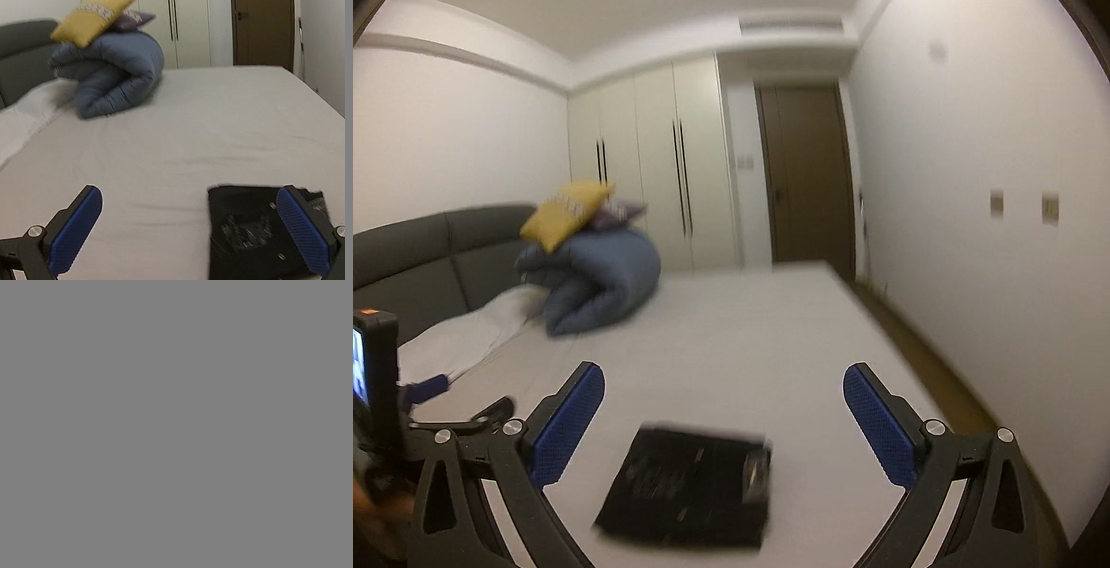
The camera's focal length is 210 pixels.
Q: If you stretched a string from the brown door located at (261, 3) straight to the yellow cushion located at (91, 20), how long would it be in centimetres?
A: 268.7 cm
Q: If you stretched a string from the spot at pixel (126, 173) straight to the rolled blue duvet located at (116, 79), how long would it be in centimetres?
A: 62.3 cm
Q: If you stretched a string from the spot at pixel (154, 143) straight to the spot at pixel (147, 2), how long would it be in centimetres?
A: 242.6 cm
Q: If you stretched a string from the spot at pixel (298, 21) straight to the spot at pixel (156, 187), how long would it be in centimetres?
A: 347.0 cm
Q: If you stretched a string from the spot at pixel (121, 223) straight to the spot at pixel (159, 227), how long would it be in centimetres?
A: 9.6 cm
